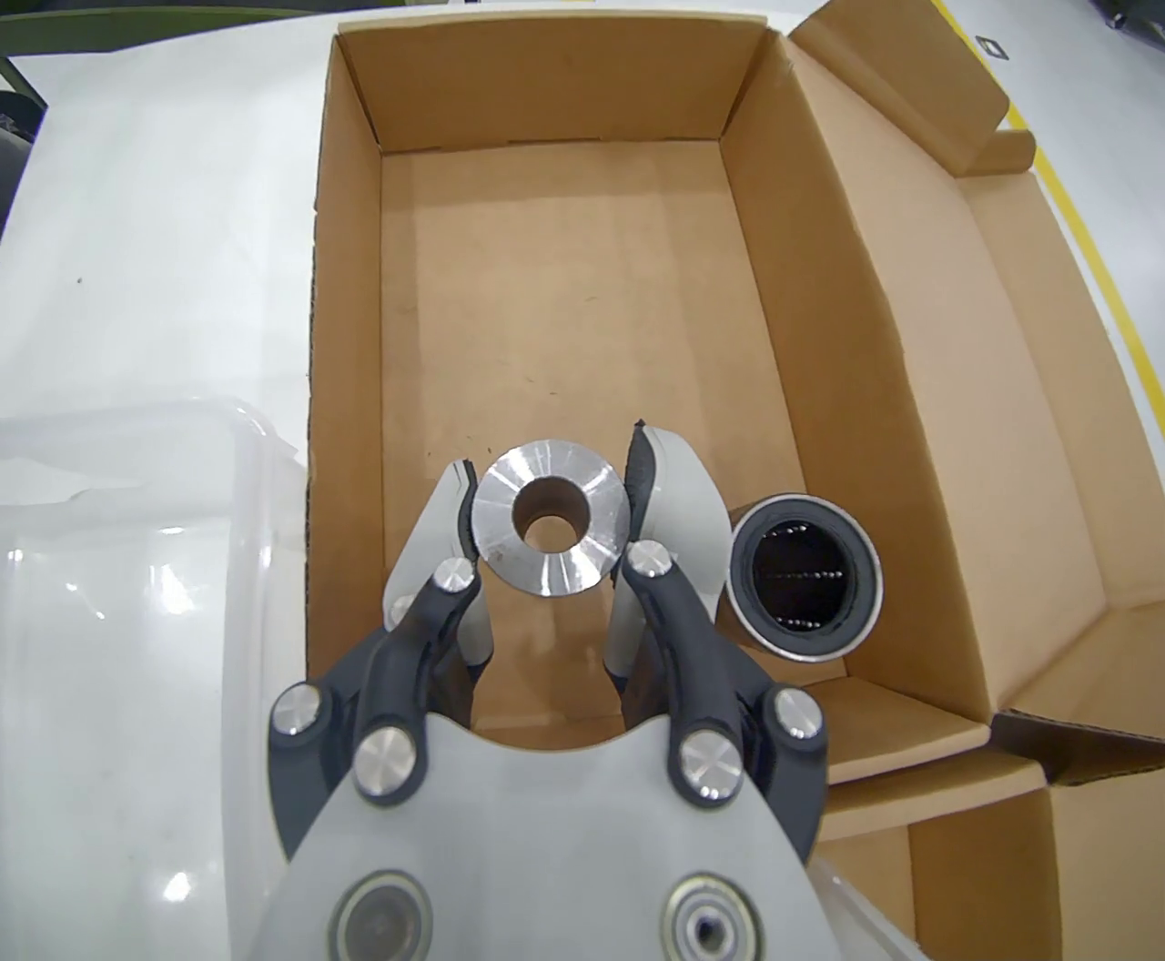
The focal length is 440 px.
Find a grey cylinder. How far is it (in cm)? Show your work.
Location: (803, 589)
Edge pixels: (799, 660), (811, 497)
Size in the image = √((811 − 799)² + (660 − 497)²) = 163 px
True size ≈ 5.0 cm
Distance = focal length × true size / size in the image = 440 × 5.0 / 163 = 13.5 cm
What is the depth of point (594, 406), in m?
0.215
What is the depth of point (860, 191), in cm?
18.2
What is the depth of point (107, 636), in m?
0.181
